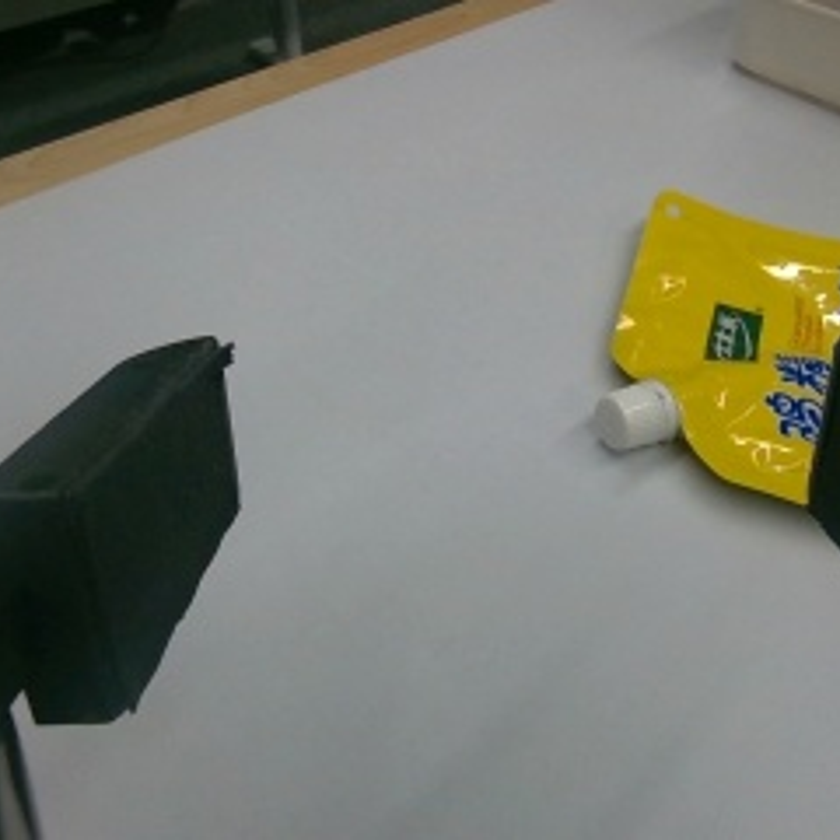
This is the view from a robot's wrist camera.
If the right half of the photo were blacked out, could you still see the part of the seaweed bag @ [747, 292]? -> No
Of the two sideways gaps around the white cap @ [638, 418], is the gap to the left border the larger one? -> Yes
